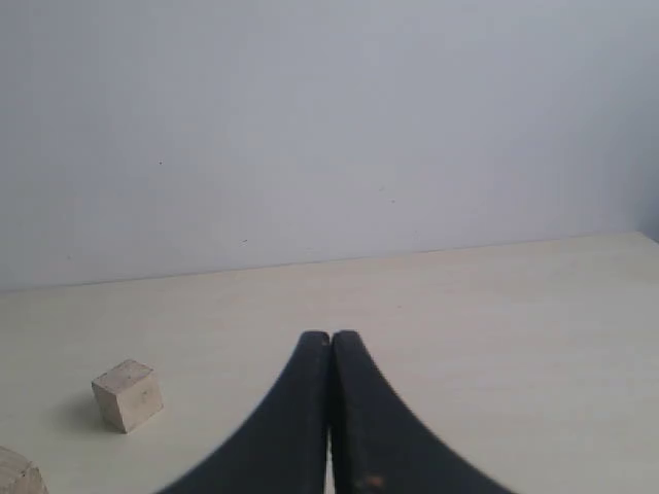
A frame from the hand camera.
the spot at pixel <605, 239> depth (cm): 71
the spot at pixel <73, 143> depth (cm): 63
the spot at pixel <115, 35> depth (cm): 58
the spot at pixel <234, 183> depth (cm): 67
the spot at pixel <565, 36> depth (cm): 59
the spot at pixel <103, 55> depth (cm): 59
